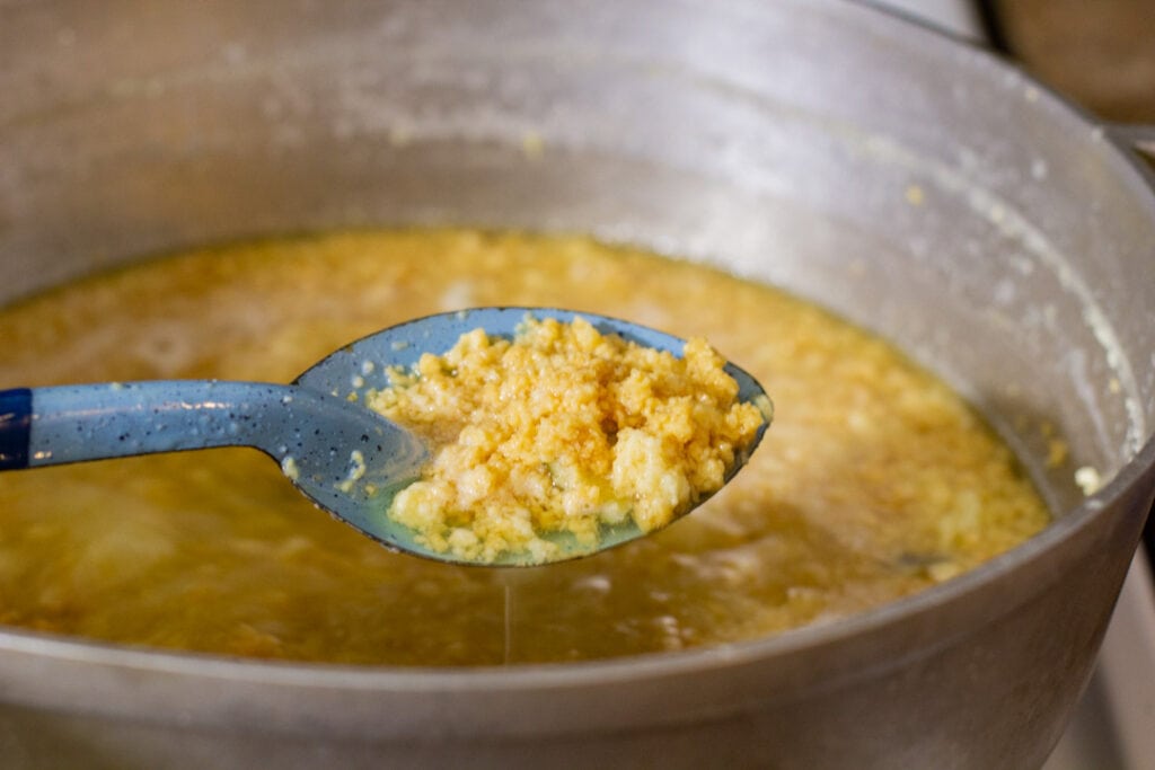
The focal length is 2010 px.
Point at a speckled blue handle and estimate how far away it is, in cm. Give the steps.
Position in the image: (155, 419)
Edges: (31, 426), (287, 410)
Size in pixels = √((287 − 31)² + (426 − 410)²) = 256 px
Physical size ≈ 5.0 cm
Distance from the camera = focal length × physical size / size in pixels = 2010 × 5.0 / 256 = 39.3 cm
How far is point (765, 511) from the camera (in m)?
0.48
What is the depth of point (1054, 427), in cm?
49.3
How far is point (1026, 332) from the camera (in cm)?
50.1
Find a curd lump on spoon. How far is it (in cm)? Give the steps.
Position in the image: (562, 437)
Edges: (371, 406), (769, 410)
Size in pixels = √((769 − 371)² + (410 − 406)²) = 398 px
Physical size ≈ 7.9 cm
Distance from the camera = focal length × physical size / size in pixels = 2010 × 7.9 / 398 = 39.9 cm
